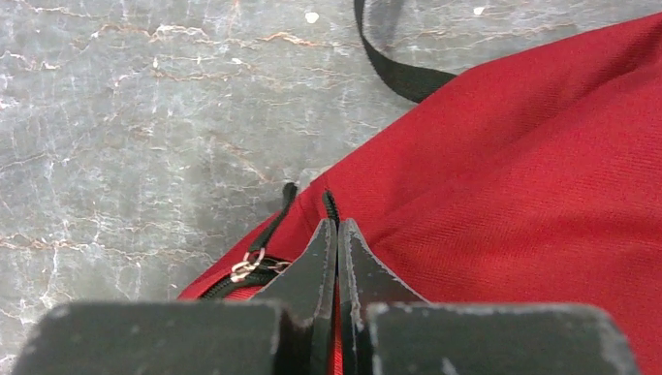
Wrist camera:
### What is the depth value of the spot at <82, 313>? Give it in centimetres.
3.5 centimetres

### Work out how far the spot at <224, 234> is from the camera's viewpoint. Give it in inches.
10.7 inches

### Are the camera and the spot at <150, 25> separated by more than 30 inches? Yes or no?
no

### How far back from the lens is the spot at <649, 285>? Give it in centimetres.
14.7 centimetres

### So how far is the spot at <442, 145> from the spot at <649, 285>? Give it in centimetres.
9.4 centimetres

